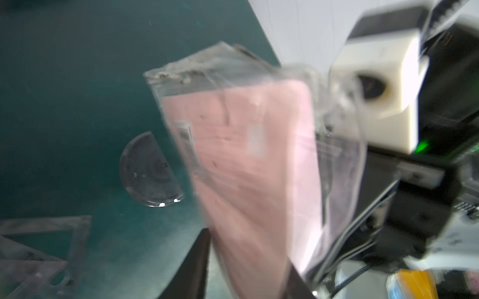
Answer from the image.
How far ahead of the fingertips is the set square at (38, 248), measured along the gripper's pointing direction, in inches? 1.1
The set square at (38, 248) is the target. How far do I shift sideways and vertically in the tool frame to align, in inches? left 6.7, then down 2.0
